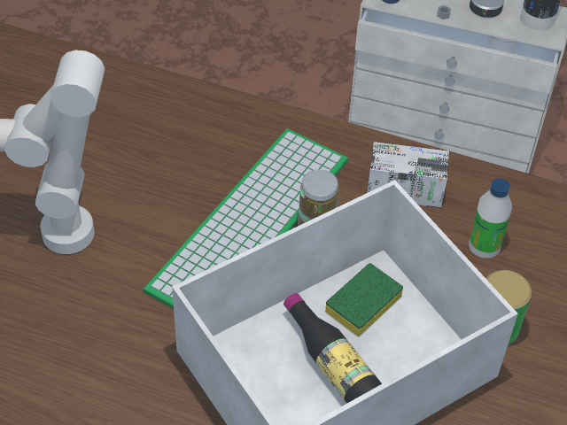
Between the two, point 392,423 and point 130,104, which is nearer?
point 392,423

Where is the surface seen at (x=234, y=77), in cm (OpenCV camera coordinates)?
(-15.1, -41.5, 352.5)

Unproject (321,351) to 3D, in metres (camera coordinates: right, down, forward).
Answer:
(0.057, 0.211, 1.735)

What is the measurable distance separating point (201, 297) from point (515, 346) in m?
0.507

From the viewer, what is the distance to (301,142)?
2.062m

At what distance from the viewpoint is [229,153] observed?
6.769ft

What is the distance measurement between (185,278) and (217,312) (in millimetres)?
123

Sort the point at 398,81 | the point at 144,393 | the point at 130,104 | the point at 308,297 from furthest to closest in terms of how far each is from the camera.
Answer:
the point at 398,81 → the point at 130,104 → the point at 308,297 → the point at 144,393

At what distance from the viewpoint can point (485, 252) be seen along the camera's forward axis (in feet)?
6.287

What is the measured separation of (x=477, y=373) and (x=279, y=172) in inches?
20.59

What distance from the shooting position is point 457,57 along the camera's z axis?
291.8 cm

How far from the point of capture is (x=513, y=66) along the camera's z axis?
9.467 feet

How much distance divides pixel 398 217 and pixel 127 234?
0.460 meters

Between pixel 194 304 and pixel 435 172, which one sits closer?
pixel 194 304

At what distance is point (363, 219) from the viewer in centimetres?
182.1

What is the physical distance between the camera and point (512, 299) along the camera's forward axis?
1738 mm

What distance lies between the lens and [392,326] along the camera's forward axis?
1.830 m
